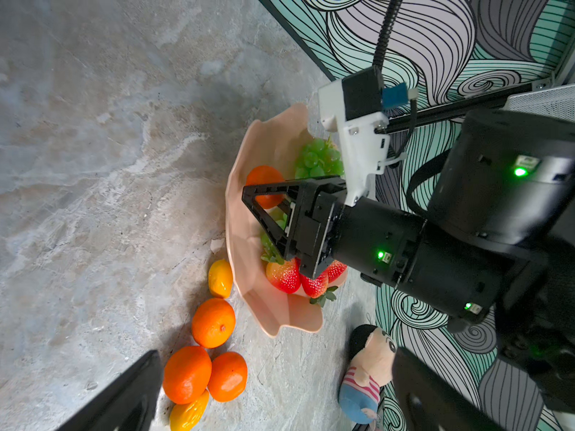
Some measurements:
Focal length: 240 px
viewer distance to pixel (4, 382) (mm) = 136
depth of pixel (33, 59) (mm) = 153
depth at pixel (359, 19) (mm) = 431
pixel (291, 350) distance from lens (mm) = 366
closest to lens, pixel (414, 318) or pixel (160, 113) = pixel (160, 113)
